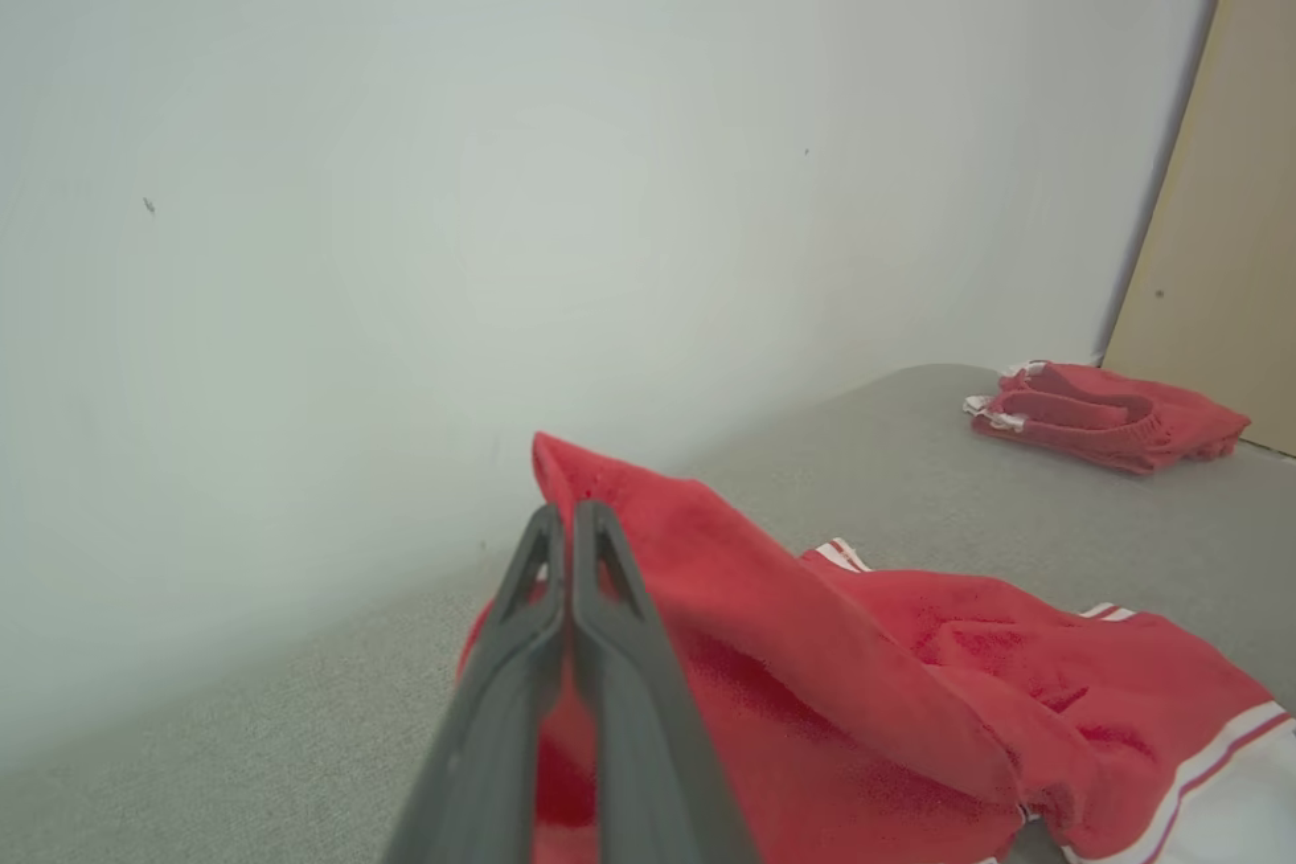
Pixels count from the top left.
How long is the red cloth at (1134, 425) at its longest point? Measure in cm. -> I'd say 17.4 cm.
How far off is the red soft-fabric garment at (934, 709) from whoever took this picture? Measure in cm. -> I'd estimate 16.9 cm.
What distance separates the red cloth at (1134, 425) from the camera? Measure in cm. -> Close to 44.0 cm.
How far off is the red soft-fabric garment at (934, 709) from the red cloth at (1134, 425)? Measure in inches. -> ~16.7 in
